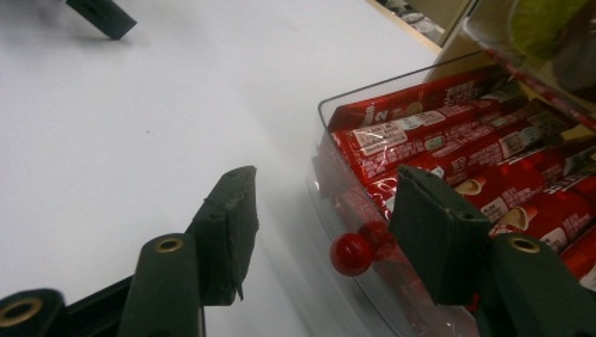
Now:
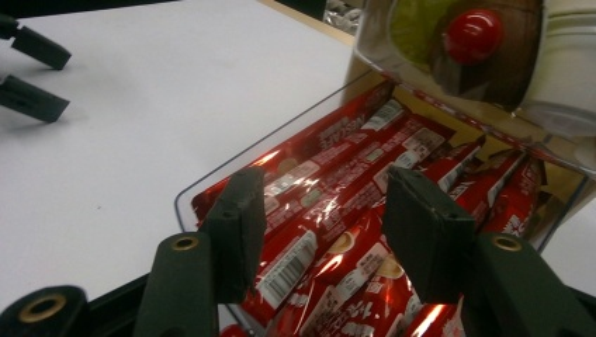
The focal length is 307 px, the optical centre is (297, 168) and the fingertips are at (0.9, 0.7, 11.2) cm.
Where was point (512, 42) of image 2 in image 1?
out of view
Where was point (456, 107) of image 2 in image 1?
[572, 102]
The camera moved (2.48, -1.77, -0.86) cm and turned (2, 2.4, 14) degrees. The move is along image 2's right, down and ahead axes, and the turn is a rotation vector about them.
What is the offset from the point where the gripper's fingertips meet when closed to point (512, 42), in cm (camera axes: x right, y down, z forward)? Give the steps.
In image 1: out of view, so can't triangulate
Depth ~ 10.6 cm
Right of the camera = (x - centre x) * depth / focal length = (512 - 297) * 10.6 / 307 = 7.4 cm
Down from the camera = (y - centre y) * depth / focal length = (42 - 168) * 10.6 / 307 = -4.4 cm
From the fingertips = (right, down, depth) - fingertips = (7.4, -4.4, 10.6) - (0.9, 0.7, 11.2) = (6.5, -5.1, -0.6) cm
Is that point where the fingertips would close? no
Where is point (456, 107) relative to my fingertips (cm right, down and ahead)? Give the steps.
In image 1: (572, 102)
Lens distortion: small
Without the rotation = (572, 102) rotated by (-2, -2.4, -14) degrees = (526, 55)
Parallax in x = 526 - 456 = 70 px
Pixels from centre = 526 - 297 = 229 px
Depth = (focal length * move right - pixels from centre * move ahead) / parallax = (307 * 2.48 - 229 * (-0.86)) / 70 = (761.36 - (-196.94)) / 70 = 958.3 / 70 = 13.7 cm
Right of the camera = (x - centre x) * depth / focal length = (456 - 297) * 13.7 / 307 = 7.1 cm
Down from the camera = (y - centre y) * depth / focal length = (107 - 168) * 13.7 / 307 = -2.7 cm
From the fingertips = (right, down, depth) - fingertips = (7.1, -2.7, 13.7) - (0.9, 0.7, 11.2) = (6.2, -3.4, 2.5) cm
Is that point where the fingertips would close? no
